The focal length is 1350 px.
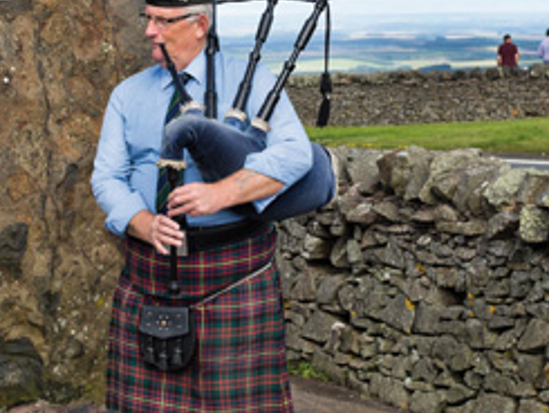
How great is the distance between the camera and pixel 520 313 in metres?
8.62

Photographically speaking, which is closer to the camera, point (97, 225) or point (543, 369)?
point (97, 225)

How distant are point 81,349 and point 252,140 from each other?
198 centimetres

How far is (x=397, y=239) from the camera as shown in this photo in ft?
31.6

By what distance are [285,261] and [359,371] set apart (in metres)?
1.28

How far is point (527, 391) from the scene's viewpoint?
8568 mm

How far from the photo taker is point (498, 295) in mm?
8756

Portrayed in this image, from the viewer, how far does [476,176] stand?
9.04m

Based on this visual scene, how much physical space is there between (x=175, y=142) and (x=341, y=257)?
5.49 meters

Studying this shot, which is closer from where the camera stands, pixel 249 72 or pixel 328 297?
pixel 249 72

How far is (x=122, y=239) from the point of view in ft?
17.9

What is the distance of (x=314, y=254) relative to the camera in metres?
10.5

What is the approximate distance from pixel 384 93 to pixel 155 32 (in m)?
25.8

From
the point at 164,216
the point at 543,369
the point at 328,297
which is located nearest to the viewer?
the point at 164,216

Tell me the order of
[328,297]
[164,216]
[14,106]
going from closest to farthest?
1. [164,216]
2. [14,106]
3. [328,297]

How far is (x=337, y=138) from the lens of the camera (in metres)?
23.1

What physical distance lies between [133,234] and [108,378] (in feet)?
2.40

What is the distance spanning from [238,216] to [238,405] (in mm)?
726

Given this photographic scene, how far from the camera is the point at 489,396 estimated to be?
29.1ft

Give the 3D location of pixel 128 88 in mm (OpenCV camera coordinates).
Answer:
(-585, -472, 5405)

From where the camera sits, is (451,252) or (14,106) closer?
(14,106)

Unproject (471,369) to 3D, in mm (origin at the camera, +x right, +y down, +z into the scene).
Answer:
(1299, 1068, 9048)

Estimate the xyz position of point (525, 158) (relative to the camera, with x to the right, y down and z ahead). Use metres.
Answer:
(3.47, -0.67, 18.81)
